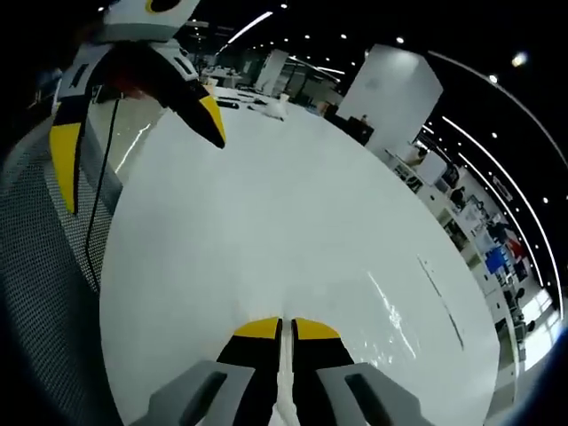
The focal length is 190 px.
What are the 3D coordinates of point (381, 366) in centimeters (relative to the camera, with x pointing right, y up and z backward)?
(12.0, -17.7, -16.2)

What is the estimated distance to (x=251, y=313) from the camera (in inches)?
6.55

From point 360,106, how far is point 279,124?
233.2 cm

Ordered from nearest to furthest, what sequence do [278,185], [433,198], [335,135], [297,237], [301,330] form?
[301,330]
[297,237]
[278,185]
[335,135]
[433,198]

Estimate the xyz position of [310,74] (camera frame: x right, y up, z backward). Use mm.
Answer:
(713, 4368, -4056)

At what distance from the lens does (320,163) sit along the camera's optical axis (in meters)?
0.522

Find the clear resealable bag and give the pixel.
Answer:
[390,313]

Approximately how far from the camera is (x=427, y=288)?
31.1 centimetres

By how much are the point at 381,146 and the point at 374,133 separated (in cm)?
20.6

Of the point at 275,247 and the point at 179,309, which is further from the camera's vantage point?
the point at 275,247

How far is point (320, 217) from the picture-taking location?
324 mm

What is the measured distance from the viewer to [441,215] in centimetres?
160.8

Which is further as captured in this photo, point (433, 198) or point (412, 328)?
point (433, 198)

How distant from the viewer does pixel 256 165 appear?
36.7 cm

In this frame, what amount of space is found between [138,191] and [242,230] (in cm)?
16.9

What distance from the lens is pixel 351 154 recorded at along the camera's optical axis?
0.794 metres

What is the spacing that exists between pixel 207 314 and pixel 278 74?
19.620ft

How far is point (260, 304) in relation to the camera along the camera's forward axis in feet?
0.581
